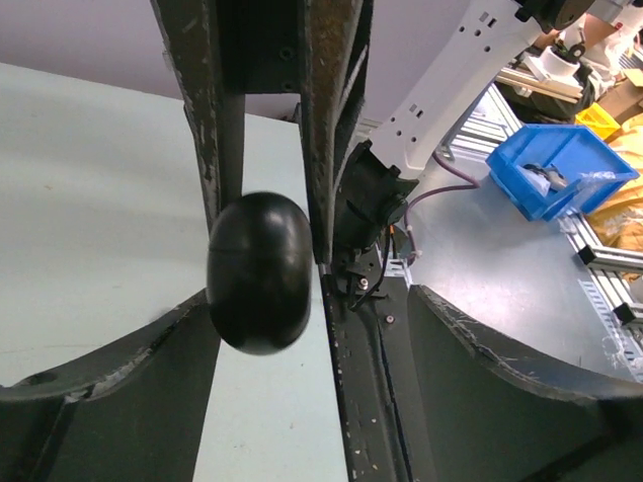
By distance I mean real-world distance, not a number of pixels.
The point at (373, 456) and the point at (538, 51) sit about 1.345 m from each other.
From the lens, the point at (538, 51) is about 1.327 m away.
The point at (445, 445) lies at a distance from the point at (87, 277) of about 0.443 m.
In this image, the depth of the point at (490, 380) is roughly 0.076 m.
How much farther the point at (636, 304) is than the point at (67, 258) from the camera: 0.290 m.
